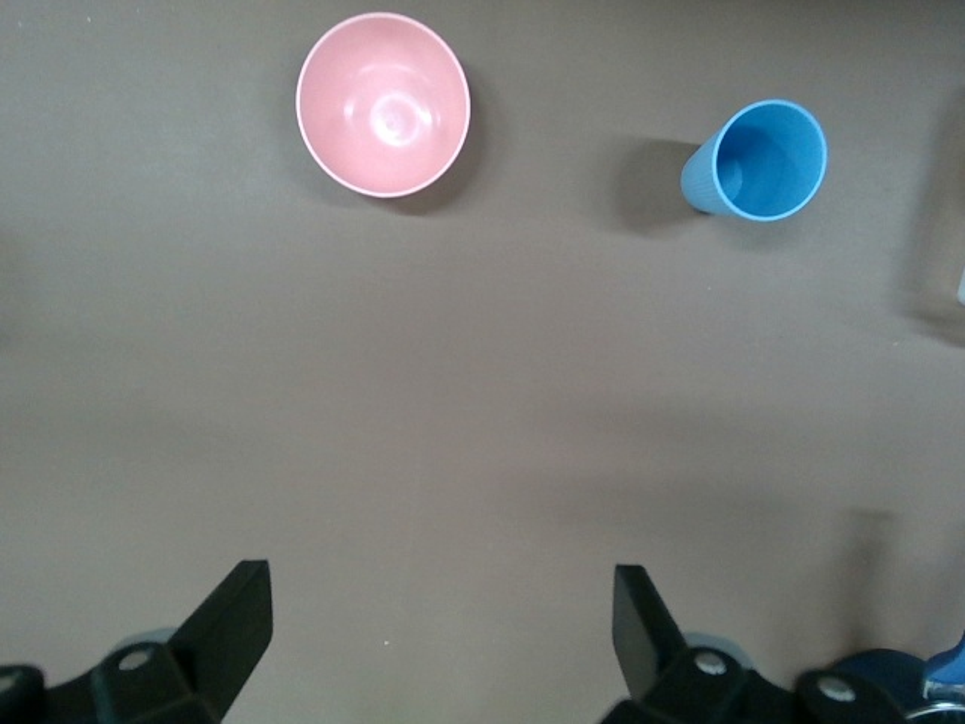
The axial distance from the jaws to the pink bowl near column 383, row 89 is 361 millimetres.
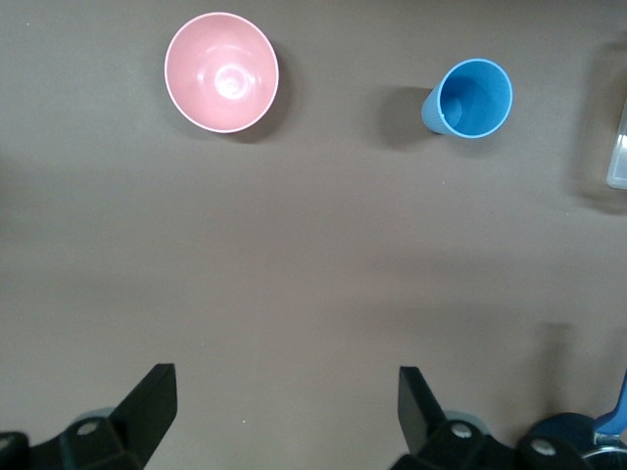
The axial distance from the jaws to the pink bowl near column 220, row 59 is 354 millimetres.
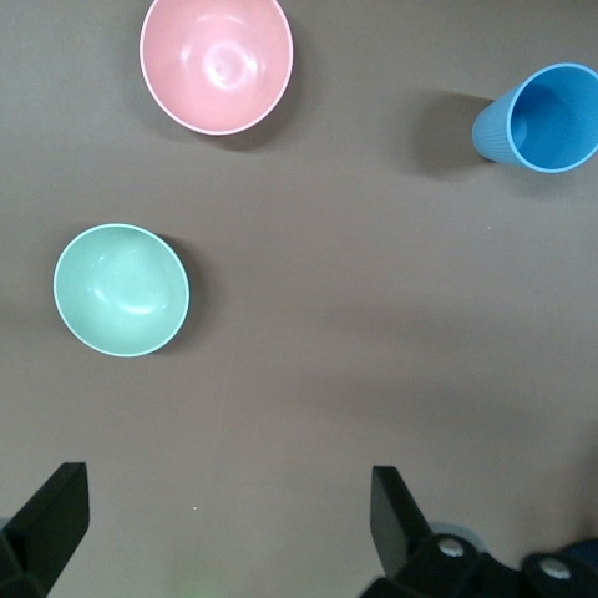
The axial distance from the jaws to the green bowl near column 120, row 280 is 370 millimetres.
